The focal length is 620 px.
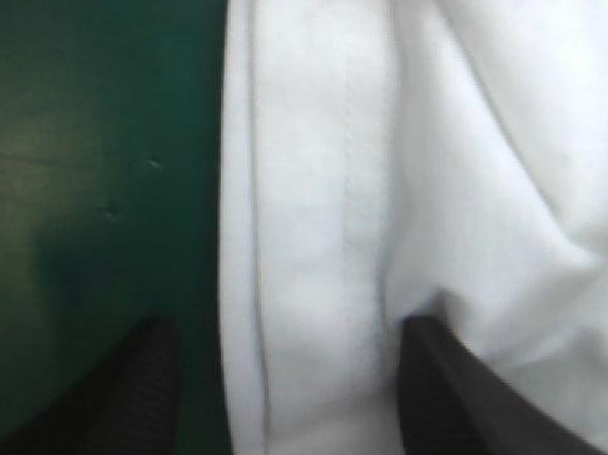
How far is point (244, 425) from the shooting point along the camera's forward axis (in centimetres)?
12.7

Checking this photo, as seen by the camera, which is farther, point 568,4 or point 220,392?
point 220,392

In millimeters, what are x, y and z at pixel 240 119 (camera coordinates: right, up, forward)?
(-11, 19, 109)

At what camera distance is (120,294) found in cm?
12.0

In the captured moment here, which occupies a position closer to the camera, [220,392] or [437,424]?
[437,424]

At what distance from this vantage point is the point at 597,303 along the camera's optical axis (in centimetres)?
10.6

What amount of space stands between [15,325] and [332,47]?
0.264ft

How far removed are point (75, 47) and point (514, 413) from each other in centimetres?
8.9

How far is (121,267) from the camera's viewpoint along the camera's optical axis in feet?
0.387

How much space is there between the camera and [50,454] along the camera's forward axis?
73mm

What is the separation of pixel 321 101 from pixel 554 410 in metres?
0.071

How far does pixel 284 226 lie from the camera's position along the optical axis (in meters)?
0.114

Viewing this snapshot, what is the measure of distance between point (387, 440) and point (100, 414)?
65mm

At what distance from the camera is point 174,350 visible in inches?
4.49

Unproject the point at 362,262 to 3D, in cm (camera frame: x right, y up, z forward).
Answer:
(1.1, -0.7, 11.6)

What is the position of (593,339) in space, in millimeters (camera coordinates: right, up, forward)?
(50, -20, 111)

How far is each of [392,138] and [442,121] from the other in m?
0.011

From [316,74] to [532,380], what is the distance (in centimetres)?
6.8

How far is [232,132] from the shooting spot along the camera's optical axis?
109mm

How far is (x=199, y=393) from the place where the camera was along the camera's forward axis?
128 millimetres
